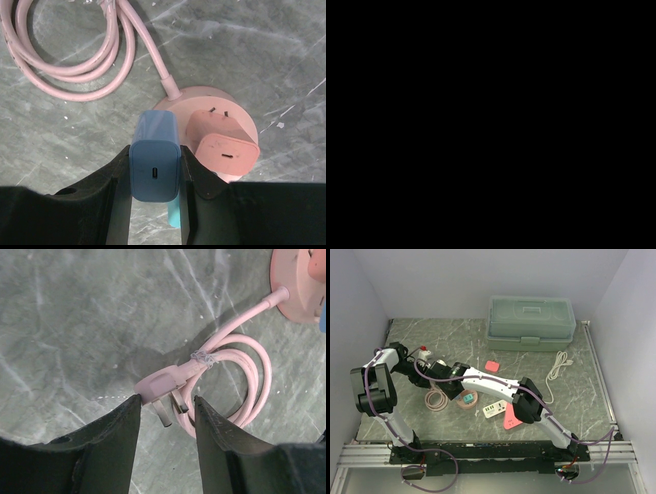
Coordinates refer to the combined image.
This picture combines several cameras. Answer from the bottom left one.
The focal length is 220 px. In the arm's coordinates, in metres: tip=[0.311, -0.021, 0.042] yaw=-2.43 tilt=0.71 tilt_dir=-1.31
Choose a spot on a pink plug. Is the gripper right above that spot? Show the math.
Pink plug: pixel (162, 384)
Where the gripper would land: (154, 383)
Error right in the image ≈ -0.005 m, ignoring height (the point only appears right of the landing spot because of the viewpoint)
Error up in the image ≈ 0.011 m
Image right, in the arm's axes = (cos(yaw), sin(yaw)) = (cos(-2.43), sin(-2.43)) = (-0.757, -0.653)
Image up, in the arm's axes = (-sin(yaw), cos(yaw)) = (0.653, -0.757)
Move = error right × image right + error up × image up = -0.005 × (-0.757, -0.653) + 0.011 × (0.653, -0.757) = (0.011, -0.005) m
Target = tip + move = (0.311, -0.021) + (0.011, -0.005) = (0.322, -0.026) m
Distance to move = √(0.011² + (-0.005)²) = 0.012 m
Lined up (within 0.02 m)? 0.012 < 0.02, so yes
